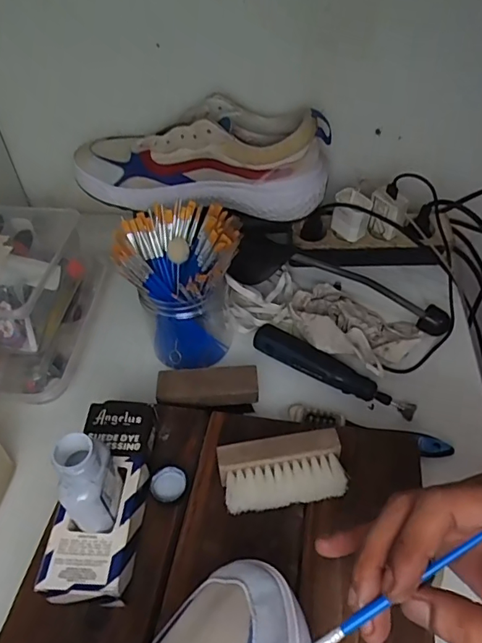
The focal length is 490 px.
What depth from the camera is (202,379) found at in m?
0.471

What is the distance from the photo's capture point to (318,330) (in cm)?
50.7

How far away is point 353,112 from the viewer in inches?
23.81

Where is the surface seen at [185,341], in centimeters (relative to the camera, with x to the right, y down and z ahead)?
(-5.8, 2.1, 51.3)

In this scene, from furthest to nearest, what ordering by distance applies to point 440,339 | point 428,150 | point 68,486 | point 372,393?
point 428,150, point 440,339, point 372,393, point 68,486

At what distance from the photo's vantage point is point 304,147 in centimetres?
52.8

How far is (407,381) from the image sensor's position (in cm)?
50.9

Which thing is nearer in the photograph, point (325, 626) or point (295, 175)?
point (325, 626)

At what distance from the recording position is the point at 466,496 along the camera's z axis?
0.233 m

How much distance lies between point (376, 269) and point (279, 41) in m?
0.294

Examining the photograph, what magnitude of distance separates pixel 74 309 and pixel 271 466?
0.320m

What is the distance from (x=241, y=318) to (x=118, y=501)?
26.5 cm

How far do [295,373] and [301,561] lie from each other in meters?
0.194

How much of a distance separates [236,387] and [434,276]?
0.314 metres

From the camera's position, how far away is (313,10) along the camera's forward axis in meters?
0.474

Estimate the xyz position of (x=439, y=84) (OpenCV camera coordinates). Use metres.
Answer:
(0.192, -0.230, 0.480)

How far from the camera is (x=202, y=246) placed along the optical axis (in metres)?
0.474

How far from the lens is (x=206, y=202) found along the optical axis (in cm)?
58.2

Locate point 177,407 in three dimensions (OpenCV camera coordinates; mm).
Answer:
(-57, 78, 446)

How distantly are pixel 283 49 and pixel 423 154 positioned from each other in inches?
8.81

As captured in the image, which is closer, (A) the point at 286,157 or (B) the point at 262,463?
(B) the point at 262,463

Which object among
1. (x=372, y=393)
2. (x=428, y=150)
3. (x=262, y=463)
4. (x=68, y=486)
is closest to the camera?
(x=68, y=486)

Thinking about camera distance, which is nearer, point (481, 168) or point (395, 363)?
point (395, 363)
